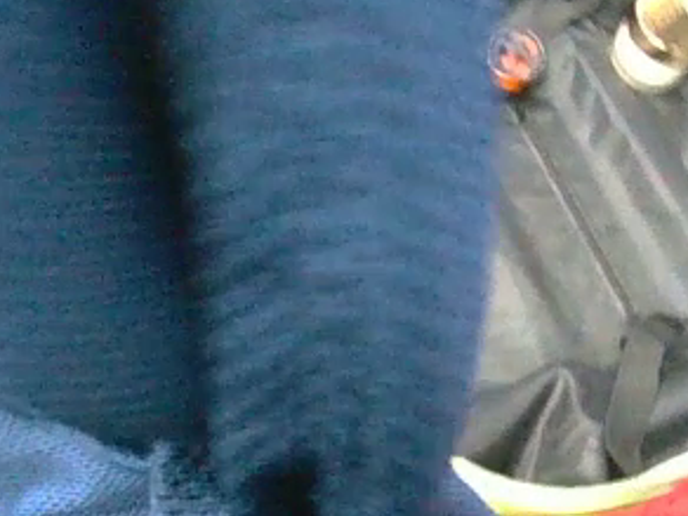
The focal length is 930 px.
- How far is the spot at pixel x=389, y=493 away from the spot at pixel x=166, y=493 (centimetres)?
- approx. 2.2 centimetres
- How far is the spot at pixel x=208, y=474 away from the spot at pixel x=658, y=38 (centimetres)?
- approx. 64.9 centimetres
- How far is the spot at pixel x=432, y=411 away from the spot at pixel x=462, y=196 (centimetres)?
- approx. 2.1 centimetres
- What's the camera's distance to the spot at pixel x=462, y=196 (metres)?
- approx. 0.091 metres
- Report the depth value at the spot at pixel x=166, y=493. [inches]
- approx. 3.5 inches
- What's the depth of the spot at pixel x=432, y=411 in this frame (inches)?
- approx. 3.4 inches
